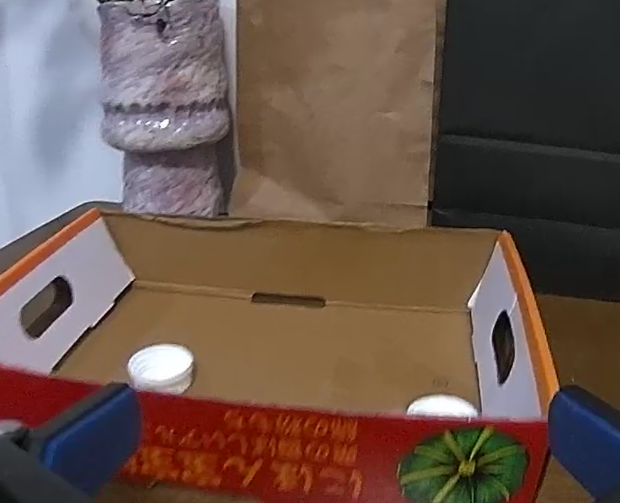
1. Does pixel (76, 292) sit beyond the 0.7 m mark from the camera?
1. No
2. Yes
1
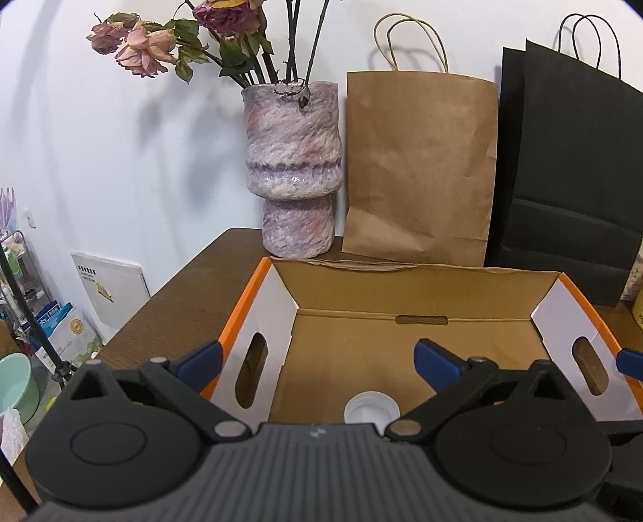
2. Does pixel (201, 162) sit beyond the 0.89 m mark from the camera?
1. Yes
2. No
2
